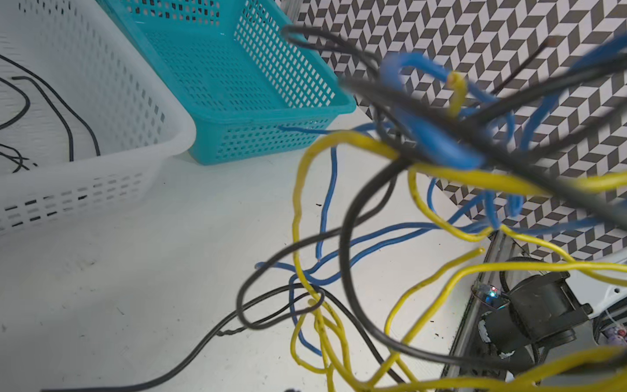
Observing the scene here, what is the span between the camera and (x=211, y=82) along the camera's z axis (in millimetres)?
570

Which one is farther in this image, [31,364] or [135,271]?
[135,271]

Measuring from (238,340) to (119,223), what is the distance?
0.568 feet

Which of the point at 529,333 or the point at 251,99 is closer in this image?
the point at 529,333

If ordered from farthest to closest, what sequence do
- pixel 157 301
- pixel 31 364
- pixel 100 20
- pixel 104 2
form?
pixel 104 2 > pixel 100 20 > pixel 157 301 > pixel 31 364

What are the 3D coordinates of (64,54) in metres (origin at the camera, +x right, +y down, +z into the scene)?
(-0.267, -0.140, 0.401)

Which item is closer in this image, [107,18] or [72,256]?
[72,256]

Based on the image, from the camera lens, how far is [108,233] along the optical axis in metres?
0.340

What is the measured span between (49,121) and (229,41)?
0.351 m

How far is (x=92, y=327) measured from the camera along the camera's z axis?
0.923ft

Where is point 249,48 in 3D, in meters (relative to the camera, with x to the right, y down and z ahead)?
(-0.111, -0.257, 0.631)

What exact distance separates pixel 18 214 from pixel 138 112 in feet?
0.422

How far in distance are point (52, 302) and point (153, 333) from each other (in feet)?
0.267

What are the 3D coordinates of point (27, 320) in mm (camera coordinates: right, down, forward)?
(-227, 97, 272)

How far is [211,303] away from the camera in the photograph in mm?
326

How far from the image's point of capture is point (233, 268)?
35.9cm

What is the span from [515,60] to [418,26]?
20.5cm

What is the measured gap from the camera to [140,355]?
0.277 metres

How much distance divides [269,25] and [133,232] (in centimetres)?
41.5

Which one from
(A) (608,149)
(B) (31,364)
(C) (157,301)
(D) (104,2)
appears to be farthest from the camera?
(A) (608,149)

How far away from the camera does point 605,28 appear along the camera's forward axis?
44.0cm

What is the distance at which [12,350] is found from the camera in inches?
10.10

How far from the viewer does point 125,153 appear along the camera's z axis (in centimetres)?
27.9
